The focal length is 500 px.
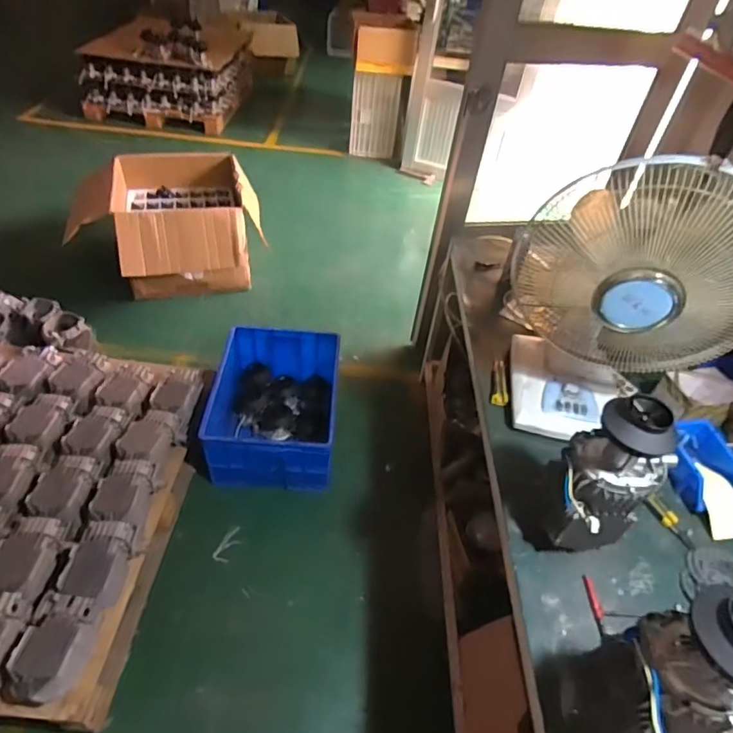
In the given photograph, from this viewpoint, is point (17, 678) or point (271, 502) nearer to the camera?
point (17, 678)

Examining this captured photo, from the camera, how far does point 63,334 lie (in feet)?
6.355

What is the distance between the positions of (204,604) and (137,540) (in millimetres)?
287

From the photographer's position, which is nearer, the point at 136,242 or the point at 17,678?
the point at 17,678

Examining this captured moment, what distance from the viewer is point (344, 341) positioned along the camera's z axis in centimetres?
249.2

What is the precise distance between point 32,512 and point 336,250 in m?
1.767

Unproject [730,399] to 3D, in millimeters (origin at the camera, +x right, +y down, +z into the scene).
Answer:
(859, 78, 1188)

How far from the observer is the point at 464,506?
1.574 m

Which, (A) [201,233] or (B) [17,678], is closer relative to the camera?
(B) [17,678]

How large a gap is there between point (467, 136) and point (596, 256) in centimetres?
102.9

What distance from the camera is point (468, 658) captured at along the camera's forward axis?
1.293m

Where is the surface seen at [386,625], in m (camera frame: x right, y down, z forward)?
(0.058, 0.747, 1.454)

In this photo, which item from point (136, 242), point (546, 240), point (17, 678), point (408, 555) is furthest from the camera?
point (136, 242)

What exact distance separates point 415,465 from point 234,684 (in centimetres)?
83.0

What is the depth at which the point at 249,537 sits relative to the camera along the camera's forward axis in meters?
1.606

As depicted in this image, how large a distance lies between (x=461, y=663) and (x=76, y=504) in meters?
1.127

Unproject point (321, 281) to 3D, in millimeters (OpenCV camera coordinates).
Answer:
(-232, -436, 2577)

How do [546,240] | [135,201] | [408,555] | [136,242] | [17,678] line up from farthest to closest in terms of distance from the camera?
[135,201] > [136,242] > [408,555] > [17,678] > [546,240]

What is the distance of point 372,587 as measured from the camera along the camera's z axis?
4.990ft

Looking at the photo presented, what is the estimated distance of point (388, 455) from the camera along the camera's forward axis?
1905 millimetres

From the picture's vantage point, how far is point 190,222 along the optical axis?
2.128 m

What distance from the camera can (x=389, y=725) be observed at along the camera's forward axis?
132.1 cm

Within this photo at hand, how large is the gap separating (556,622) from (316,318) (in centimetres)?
191.8
